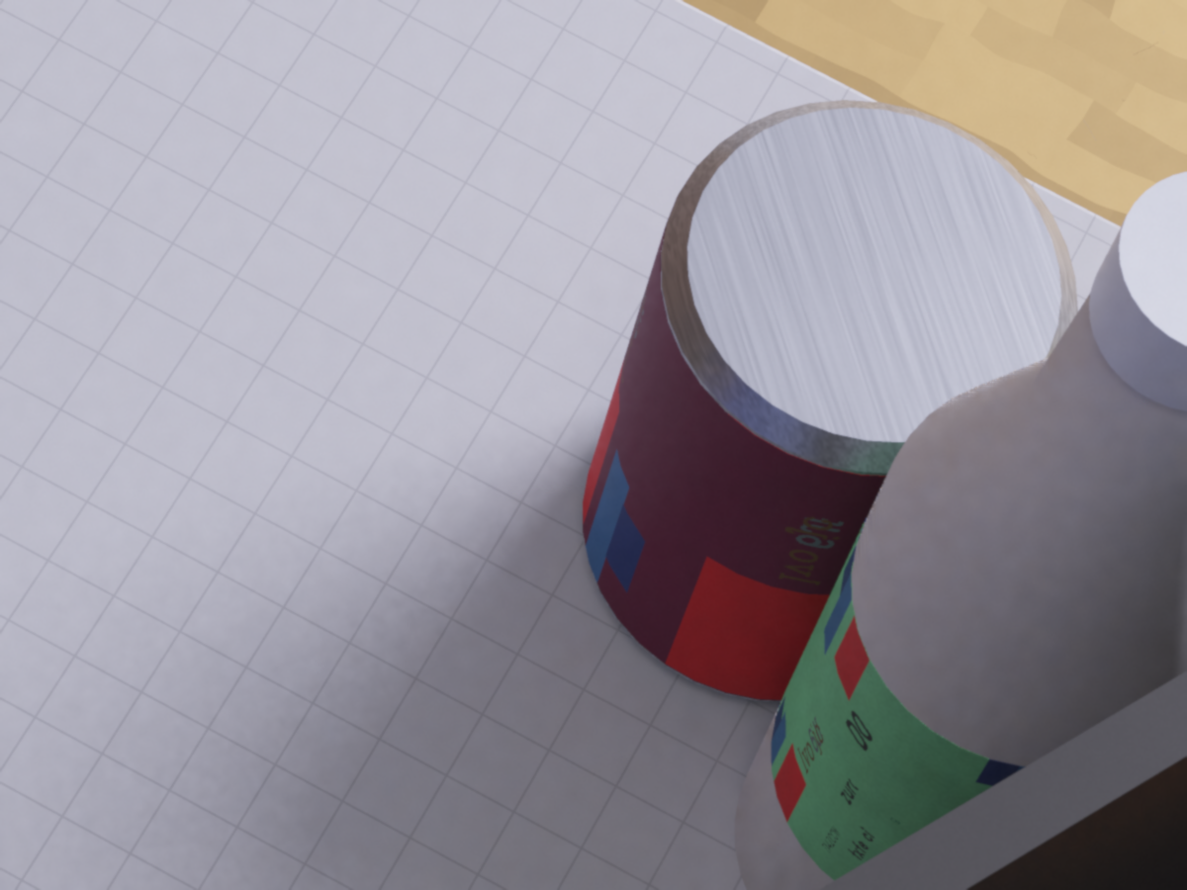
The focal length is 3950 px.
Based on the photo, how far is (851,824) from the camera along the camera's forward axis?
687 millimetres

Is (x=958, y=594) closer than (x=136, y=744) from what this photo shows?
Yes

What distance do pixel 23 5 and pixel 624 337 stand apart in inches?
5.61

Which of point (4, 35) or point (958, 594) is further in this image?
point (4, 35)

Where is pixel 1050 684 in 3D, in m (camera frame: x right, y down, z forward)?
(0.071, 0.037, 0.616)

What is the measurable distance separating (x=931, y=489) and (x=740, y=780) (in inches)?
6.03

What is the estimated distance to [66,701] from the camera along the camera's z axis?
746 millimetres

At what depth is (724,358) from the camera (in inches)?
26.46

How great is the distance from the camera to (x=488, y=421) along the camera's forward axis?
0.785 meters

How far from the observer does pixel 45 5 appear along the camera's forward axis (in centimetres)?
81.3

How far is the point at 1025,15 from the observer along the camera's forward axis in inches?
62.85

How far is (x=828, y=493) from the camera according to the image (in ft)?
2.230

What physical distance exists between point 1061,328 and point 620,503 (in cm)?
9.7

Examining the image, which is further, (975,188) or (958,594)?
(975,188)

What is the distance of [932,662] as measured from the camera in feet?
2.050

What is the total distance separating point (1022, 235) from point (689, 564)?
0.088m

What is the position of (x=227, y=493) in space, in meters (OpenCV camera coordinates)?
(-0.072, 0.010, 0.770)
